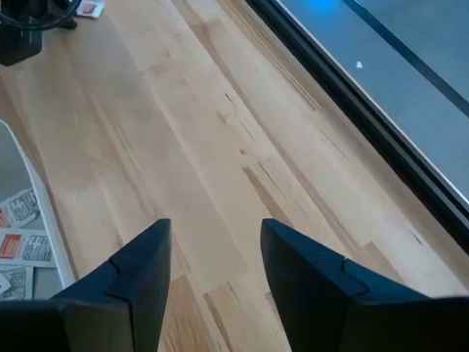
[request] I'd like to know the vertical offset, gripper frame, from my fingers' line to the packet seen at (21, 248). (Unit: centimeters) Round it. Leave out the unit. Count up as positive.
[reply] -10
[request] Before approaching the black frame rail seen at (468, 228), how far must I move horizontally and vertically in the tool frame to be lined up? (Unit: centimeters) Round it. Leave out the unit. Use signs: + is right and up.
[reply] [+24, -9]
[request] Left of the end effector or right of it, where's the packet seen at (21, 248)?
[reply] left
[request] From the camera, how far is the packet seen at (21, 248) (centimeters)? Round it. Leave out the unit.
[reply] 27
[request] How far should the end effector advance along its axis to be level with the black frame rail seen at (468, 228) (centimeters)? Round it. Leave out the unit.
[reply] 15
